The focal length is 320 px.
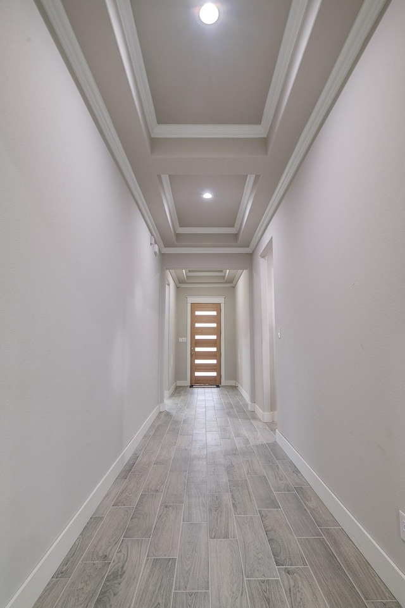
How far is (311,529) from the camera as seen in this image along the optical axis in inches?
73.3

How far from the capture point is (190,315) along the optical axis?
8.71 m

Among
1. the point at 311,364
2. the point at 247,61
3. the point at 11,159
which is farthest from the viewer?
the point at 311,364

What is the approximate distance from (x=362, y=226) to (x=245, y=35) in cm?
133

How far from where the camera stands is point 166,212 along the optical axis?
3979 mm

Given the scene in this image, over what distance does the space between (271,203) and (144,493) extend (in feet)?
10.0

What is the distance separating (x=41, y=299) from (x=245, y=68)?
1969mm

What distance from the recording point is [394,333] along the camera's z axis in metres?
1.38

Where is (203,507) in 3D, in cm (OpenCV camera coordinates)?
(1, 135, 214)

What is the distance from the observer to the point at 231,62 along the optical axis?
209 cm

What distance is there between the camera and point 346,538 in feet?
5.81

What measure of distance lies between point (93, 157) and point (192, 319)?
6.79m

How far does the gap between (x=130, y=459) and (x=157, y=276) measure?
2.72 meters

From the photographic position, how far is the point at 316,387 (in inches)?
92.7

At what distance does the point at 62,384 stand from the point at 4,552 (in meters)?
0.68

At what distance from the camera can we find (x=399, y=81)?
1.33 m

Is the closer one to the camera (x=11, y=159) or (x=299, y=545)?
(x=11, y=159)

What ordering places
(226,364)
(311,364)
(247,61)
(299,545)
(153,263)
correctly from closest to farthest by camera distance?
1. (299,545)
2. (247,61)
3. (311,364)
4. (153,263)
5. (226,364)

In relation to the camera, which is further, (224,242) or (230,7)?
(224,242)

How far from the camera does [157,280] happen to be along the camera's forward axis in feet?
16.7

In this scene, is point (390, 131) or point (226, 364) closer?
point (390, 131)

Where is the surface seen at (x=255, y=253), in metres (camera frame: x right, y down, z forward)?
(0.86, -0.82, 5.23)

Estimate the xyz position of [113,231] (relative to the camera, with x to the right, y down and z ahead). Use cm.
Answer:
(-70, -58, 255)
